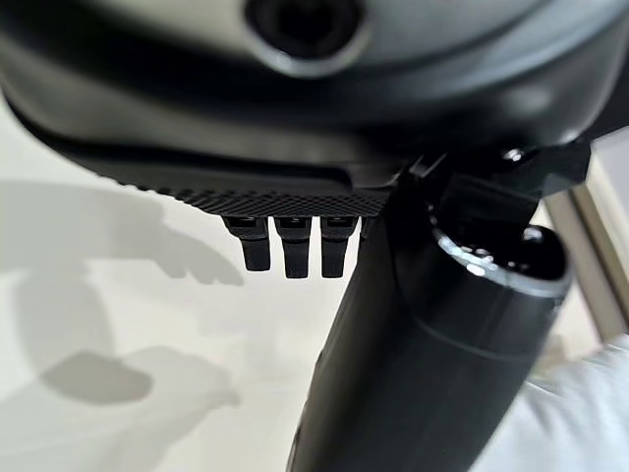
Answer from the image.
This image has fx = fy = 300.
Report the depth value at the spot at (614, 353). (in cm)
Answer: I'd estimate 35 cm.
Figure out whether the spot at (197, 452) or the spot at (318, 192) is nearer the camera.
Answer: Looks like the spot at (318, 192).
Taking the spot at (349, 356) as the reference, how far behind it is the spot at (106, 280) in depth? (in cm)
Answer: Roughly 10 cm farther from the camera.
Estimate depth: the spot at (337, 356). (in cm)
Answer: Approximately 10 cm.
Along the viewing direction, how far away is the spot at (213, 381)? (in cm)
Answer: Maybe 24 cm.
